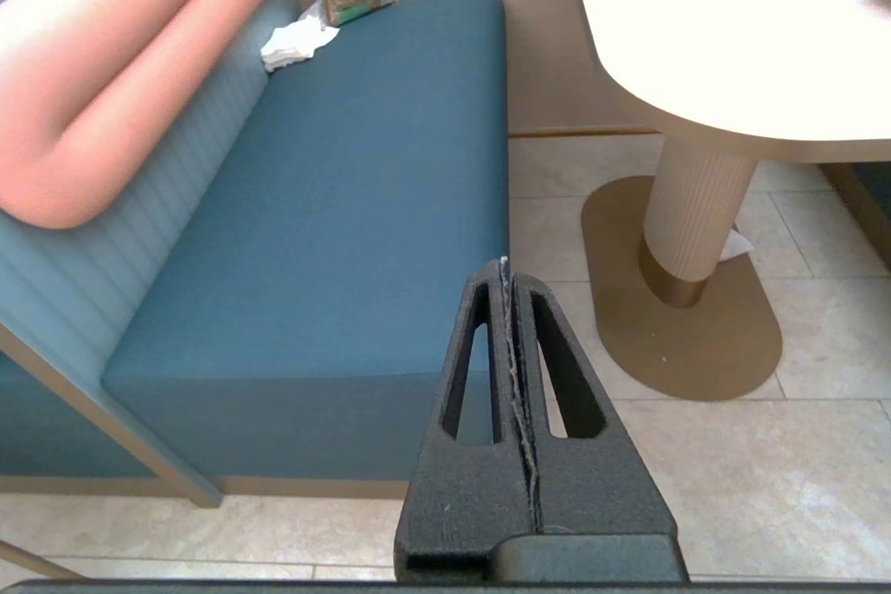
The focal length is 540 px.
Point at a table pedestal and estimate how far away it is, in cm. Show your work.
Position in the image: (685, 318)
Edge pixels: (663, 152), (699, 399)
Size in the image = sqrt((699 - 663)^2 + (399 - 152)^2) = 250 px
Physical size: about 48.3 cm
Distance from the camera = focal length * physical size / size in the image = 540 * 48.3 / 250 = 104.3 cm
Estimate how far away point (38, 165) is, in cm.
52.6
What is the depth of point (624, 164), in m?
1.511
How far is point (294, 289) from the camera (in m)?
0.708
